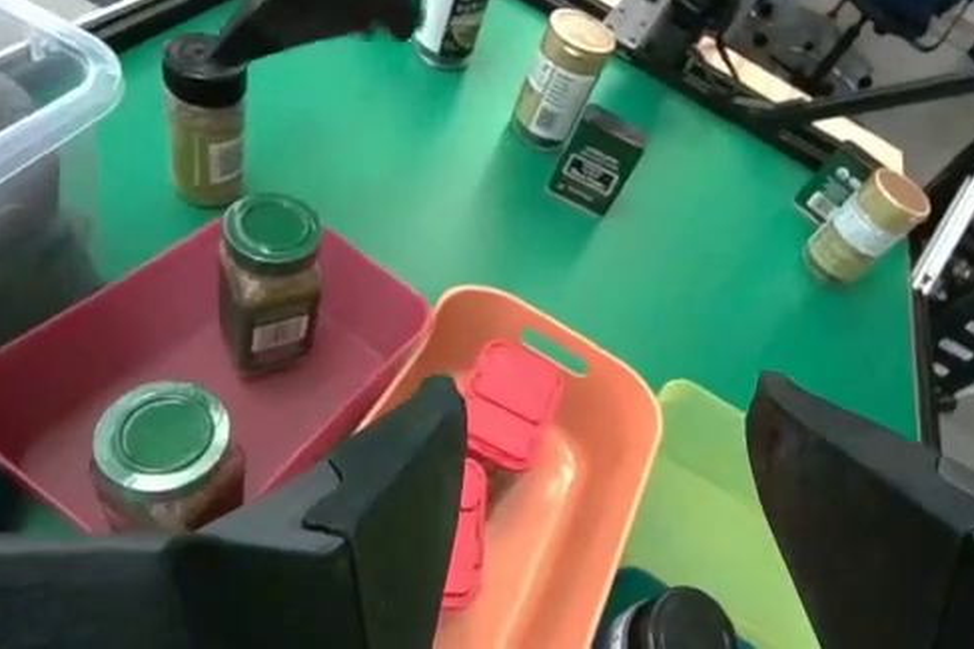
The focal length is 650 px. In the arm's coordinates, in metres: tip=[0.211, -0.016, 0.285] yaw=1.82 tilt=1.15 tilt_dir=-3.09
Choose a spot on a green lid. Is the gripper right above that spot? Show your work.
Green lid: at (270, 220)
Going straight down, the gripper lands: below the picture
Error right in the picture ≈ -0.088 m
Error up in the picture ≈ 0.178 m
Picture right, in the arm's axes = (cos(yaw), sin(yaw)) = (cos(1.82), sin(1.82)) = (-0.247, 0.969)
Picture up, in the arm's axes = (-sin(yaw), cos(yaw)) = (-0.969, -0.247)
Move = error right * picture right + error up * picture up = -0.088 * (-0.247, 0.969) + 0.178 * (-0.969, -0.247) = (-0.151, -0.129) m
New position = tip + move = (0.211, -0.016) + (-0.151, -0.129) = (0.060, -0.145) m
Distance to move = sqrt((-0.151)^2 + (-0.129)^2) = 0.199 m
Lined up (within 0.02 m)? 0.199 >= 0.02, so no
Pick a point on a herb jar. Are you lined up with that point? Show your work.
Herb jar: at (204, 82)
Going straight down, the gripper lands: below the picture
Error right in the picture ≈ -0.151 m
Error up in the picture ≈ 0.273 m
Picture right, in the arm's axes = (cos(yaw), sin(yaw)) = (cos(1.82), sin(1.82)) = (-0.247, 0.969)
Picture up, in the arm's axes = (-sin(yaw), cos(yaw)) = (-0.969, -0.247)
Move = error right * picture right + error up * picture up = -0.151 * (-0.247, 0.969) + 0.273 * (-0.969, -0.247) = (-0.227, -0.214) m
New position = tip + move = (0.211, -0.016) + (-0.227, -0.214) = (-0.016, -0.230) m
Distance to move = sqrt((-0.227)^2 + (-0.214)^2) = 0.312 m
Lined up (within 0.02 m)? 0.312 >= 0.02, so no
